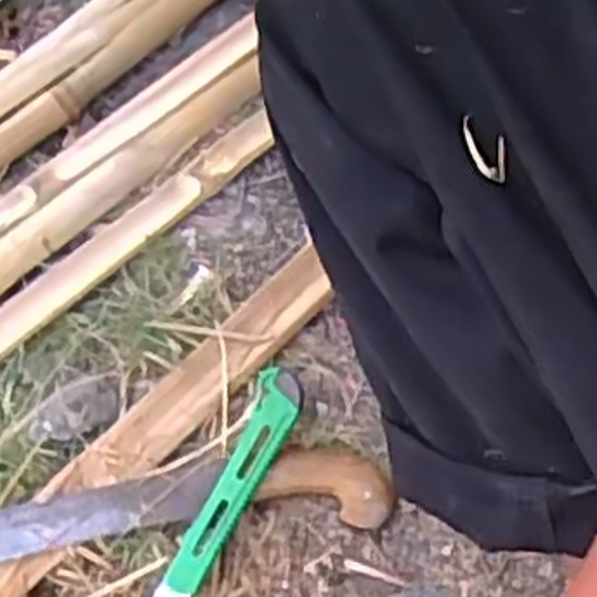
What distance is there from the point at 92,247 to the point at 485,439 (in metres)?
0.374

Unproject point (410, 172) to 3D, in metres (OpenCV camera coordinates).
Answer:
(0.045, -0.051, 0.425)

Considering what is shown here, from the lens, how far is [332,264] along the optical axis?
0.505 meters

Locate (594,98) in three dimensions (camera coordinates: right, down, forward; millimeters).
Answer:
(112, -76, 395)

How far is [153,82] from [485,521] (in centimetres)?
46.7

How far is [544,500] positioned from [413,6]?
0.699 feet

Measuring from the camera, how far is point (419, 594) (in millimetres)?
634

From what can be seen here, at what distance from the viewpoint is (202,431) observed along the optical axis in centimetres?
70.2

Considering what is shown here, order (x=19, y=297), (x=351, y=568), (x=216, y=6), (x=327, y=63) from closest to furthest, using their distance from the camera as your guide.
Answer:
1. (x=327, y=63)
2. (x=351, y=568)
3. (x=19, y=297)
4. (x=216, y=6)

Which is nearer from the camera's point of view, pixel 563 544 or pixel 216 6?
pixel 563 544

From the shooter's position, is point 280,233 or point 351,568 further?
point 280,233

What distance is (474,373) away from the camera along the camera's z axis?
0.459 m

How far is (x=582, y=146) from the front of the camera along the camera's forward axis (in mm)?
391

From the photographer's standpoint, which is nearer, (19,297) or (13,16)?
(19,297)

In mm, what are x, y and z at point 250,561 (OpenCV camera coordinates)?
(-28, 160, 677)

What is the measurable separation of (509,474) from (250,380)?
273 millimetres

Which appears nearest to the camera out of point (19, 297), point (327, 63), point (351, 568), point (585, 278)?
point (585, 278)

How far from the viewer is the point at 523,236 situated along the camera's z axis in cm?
38.8

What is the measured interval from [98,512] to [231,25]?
1.268 feet

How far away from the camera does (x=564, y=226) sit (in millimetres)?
387

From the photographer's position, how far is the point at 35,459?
69.6 centimetres

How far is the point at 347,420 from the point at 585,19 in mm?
352

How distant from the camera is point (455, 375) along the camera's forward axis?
46.6 centimetres
